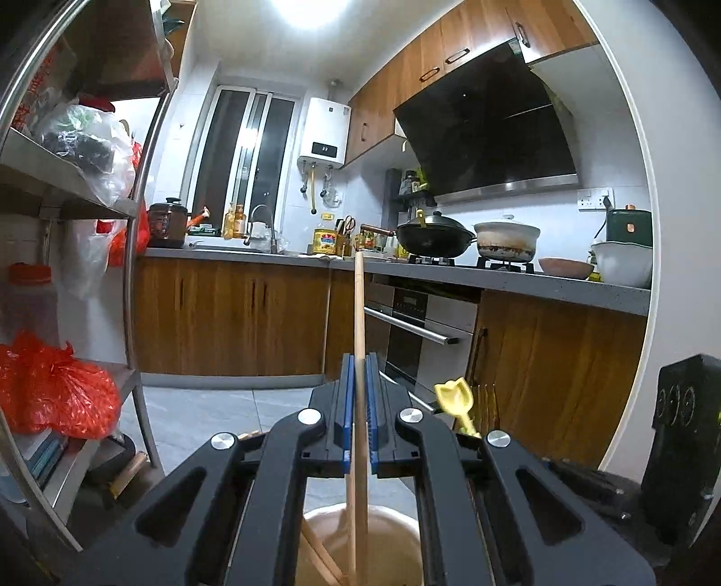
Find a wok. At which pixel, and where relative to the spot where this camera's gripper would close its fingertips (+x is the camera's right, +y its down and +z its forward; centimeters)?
[435,235], offset (32.2, -28.7, 96.7)

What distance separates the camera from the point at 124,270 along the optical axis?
517 mm

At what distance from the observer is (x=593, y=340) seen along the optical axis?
363 mm

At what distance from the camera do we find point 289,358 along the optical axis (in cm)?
156.1

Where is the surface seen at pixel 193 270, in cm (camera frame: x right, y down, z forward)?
(-85.4, -13.5, 126.5)

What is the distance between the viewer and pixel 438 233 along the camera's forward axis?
1.09m

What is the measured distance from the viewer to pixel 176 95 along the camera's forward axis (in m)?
1.25

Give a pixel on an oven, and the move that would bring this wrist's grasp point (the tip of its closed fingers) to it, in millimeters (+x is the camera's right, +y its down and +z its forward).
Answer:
(418, 333), offset (178, 74, 654)

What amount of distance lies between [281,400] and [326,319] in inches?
21.20

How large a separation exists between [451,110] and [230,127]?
171.7 centimetres

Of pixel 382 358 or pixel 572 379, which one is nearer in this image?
pixel 572 379

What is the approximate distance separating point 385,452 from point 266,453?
33mm

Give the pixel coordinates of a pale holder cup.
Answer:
(397, 528)

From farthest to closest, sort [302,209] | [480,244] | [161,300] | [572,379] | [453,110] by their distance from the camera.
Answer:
[302,209]
[161,300]
[453,110]
[480,244]
[572,379]

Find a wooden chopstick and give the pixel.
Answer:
(359, 315)

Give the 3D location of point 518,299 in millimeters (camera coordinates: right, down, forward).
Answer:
(354, 8, 535)

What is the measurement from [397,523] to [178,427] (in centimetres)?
129.9

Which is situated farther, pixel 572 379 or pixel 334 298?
pixel 334 298

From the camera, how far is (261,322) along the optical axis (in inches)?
57.65

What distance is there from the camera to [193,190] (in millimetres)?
1745

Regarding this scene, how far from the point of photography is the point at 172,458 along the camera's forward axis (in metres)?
0.77
